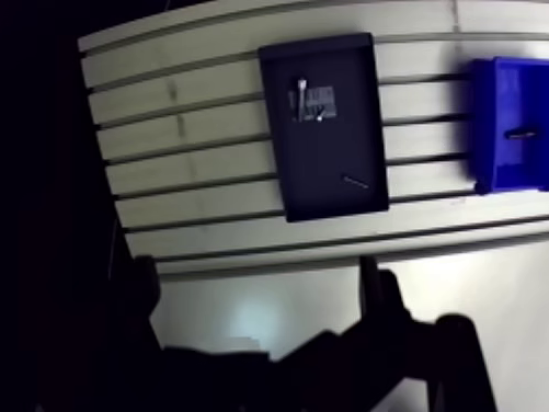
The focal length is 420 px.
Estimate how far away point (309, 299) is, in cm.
57.5
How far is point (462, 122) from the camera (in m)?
0.489
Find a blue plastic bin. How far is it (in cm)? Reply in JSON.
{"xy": [523, 86], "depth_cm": 46.8}
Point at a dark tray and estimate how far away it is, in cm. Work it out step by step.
Location: (329, 150)
Edges: (272, 134), (381, 120)
Size in the image = sqrt((381 - 272)^2 + (134 - 120)^2) = 110 px
Real size: about 12.6 cm
Distance = focal length * real size / size in the image = 420 * 12.6 / 110 = 48.1 cm
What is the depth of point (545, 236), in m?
0.549
